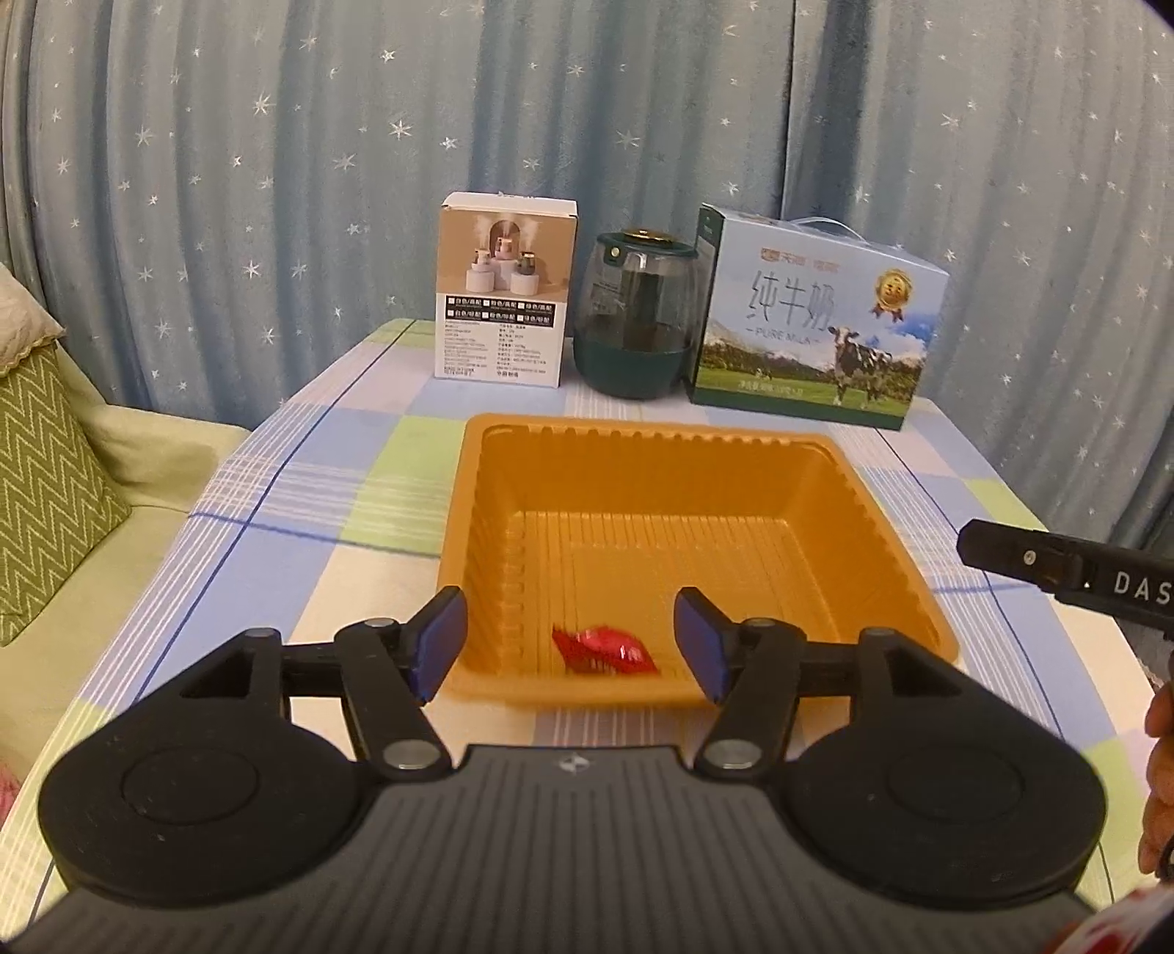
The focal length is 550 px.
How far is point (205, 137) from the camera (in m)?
0.627
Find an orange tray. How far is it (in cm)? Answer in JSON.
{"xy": [577, 525], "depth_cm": 39.0}
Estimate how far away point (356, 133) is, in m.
0.626
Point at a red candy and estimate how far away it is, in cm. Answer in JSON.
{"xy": [601, 647], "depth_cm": 24.7}
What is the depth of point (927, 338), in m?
0.522
